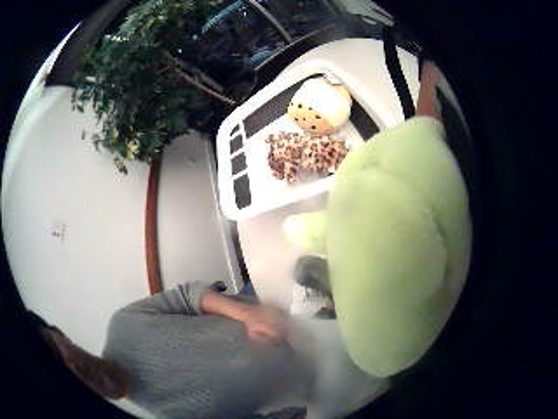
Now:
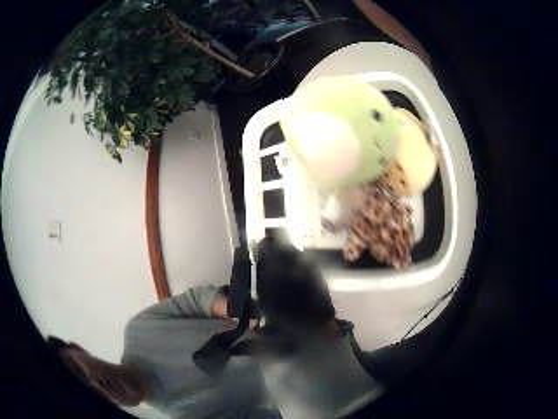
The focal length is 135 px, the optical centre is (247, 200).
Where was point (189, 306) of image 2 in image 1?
[178, 302]
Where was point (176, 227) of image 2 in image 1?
[174, 239]
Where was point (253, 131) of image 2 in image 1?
[225, 130]
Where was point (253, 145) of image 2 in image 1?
[223, 139]
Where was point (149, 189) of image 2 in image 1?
[149, 204]
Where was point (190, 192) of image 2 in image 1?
[187, 208]
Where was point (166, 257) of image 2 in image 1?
[163, 267]
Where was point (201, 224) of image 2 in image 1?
[197, 237]
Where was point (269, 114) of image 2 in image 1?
[233, 119]
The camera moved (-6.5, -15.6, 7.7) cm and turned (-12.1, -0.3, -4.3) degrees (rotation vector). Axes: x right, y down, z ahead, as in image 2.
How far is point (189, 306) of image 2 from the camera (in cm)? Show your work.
Same point in image 1: (178, 302)
Lens distortion: too large to triangulate
Depth: about 44.2 cm
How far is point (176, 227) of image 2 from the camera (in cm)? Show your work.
Same point in image 1: (174, 239)
Lens distortion: too large to triangulate
Depth: about 99.8 cm
